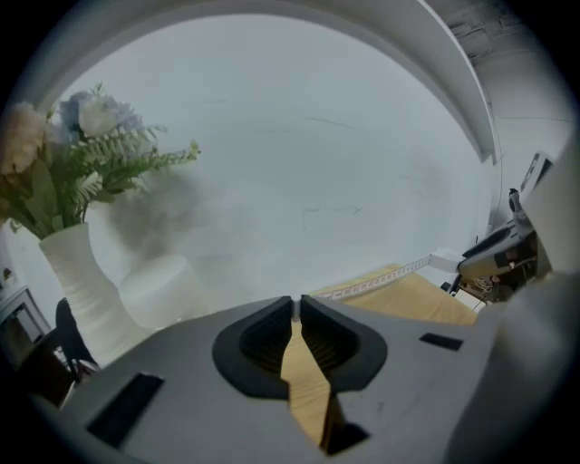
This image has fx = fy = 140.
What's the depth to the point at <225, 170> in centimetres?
Approximately 15.9 centimetres.
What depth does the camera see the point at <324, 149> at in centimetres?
Approximately 18.7 centimetres.
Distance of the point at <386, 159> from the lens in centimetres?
Approximately 22.0 centimetres.
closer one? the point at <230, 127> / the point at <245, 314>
The point at <245, 314>.
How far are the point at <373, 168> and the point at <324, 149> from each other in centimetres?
Approximately 10.5 centimetres.
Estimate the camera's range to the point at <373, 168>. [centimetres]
Approximately 21.7 centimetres.
